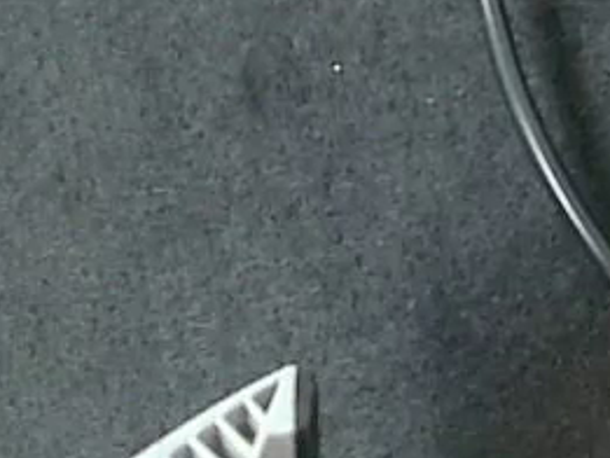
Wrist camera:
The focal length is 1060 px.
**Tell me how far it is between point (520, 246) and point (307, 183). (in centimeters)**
About 3.2 cm

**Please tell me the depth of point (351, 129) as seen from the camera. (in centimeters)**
About 15.2 cm

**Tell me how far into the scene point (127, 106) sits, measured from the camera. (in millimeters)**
About 165 mm

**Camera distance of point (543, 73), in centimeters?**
About 14.3 cm

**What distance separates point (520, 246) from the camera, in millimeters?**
About 142 mm

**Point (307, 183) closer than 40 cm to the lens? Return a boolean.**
True

